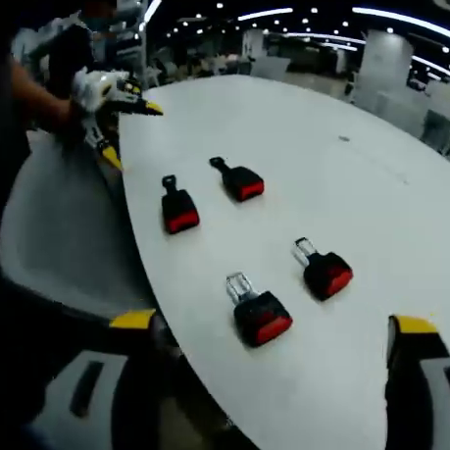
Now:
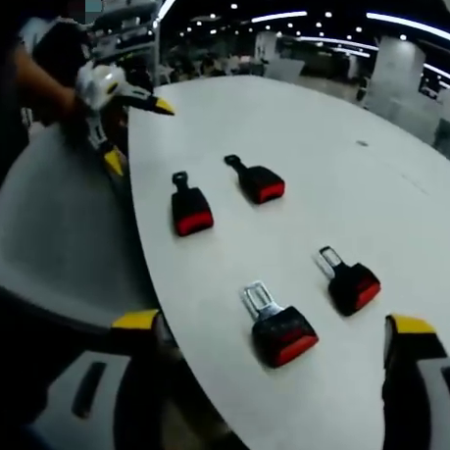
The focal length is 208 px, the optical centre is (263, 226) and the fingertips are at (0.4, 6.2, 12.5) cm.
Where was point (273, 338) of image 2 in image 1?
[252, 319]
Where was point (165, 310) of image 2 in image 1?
[159, 301]
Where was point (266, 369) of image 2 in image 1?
[247, 348]
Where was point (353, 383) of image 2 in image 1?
[329, 363]
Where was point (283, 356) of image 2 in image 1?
[262, 336]
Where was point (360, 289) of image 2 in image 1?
[332, 276]
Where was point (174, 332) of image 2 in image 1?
[166, 319]
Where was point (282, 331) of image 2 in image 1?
[260, 313]
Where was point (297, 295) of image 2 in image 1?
[274, 282]
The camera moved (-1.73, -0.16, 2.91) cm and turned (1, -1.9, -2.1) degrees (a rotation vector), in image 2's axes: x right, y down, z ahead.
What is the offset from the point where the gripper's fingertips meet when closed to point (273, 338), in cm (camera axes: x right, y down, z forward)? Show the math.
In image 1: (252, 319)
Lens distortion: too large to triangulate
Depth ≈ 16.0 cm
Right of the camera ≈ 0.9 cm
Down from the camera ≈ 9.7 cm
Offset = (right, down, depth) − fingertips = (0.9, 9.7, 16.0) − (0.4, 6.2, 12.5) = (0.5, 3.5, 3.5) cm
Between the fingers? no
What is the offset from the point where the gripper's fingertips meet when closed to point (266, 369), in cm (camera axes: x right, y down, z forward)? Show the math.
In image 1: (247, 348)
Lens distortion: too large to triangulate
Depth ≈ 15.9 cm
Right of the camera ≈ 0.3 cm
Down from the camera ≈ 13.2 cm
Offset = (right, down, depth) − fingertips = (0.3, 13.2, 15.9) − (0.4, 6.2, 12.5) = (-0.1, 7.0, 3.4) cm
Between the fingers? no
